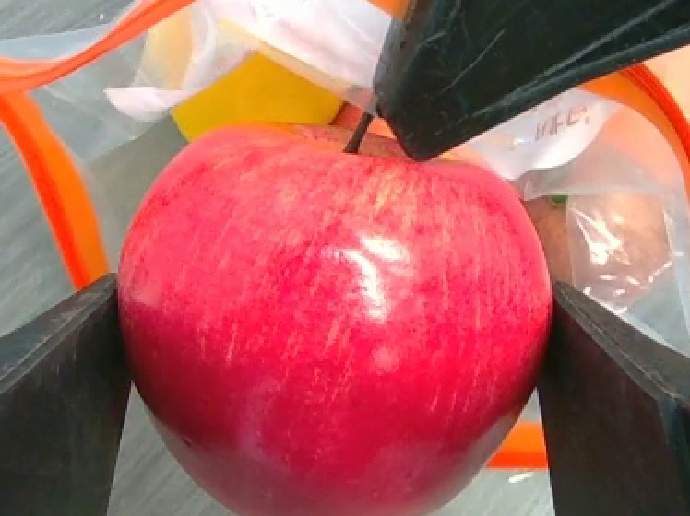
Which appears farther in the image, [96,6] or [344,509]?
[96,6]

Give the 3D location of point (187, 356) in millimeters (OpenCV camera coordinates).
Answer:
(-24, 15, 109)

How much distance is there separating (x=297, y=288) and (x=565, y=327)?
49 mm

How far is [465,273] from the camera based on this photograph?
0.109 m

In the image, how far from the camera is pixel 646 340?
0.111 m

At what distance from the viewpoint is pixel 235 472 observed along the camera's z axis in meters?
0.114

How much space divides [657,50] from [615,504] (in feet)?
0.215

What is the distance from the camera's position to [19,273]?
26.8cm

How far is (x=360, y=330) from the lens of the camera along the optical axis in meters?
0.103

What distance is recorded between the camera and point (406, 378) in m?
0.105

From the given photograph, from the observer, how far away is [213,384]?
10.8cm

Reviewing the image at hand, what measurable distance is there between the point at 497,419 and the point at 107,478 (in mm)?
69

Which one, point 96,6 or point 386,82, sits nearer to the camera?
point 386,82

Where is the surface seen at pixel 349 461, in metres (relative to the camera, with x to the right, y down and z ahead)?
(0.001, 0.030, 0.109)

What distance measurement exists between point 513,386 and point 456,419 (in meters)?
0.013

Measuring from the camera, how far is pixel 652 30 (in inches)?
4.06

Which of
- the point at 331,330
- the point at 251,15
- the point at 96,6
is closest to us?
the point at 331,330

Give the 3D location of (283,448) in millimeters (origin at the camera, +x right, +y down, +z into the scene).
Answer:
(-9, 28, 108)

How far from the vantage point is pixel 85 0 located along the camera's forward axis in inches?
12.56

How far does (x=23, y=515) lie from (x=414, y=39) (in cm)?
8.4

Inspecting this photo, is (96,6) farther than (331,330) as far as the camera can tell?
Yes

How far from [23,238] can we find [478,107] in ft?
0.714

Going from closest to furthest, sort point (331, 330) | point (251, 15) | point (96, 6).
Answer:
point (331, 330) < point (251, 15) < point (96, 6)
